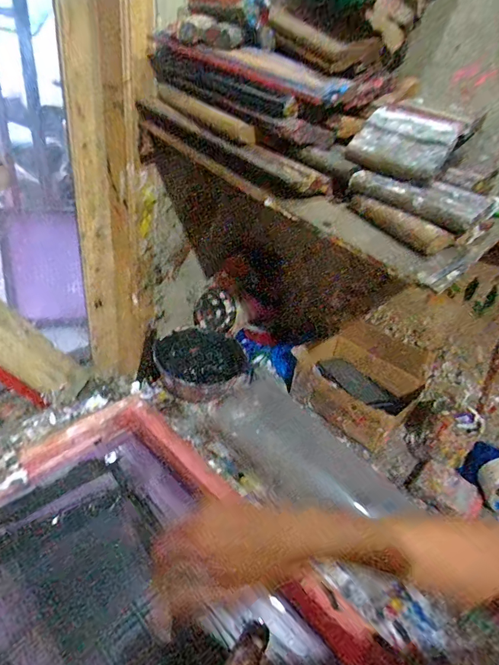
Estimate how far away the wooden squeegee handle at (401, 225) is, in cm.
46.8
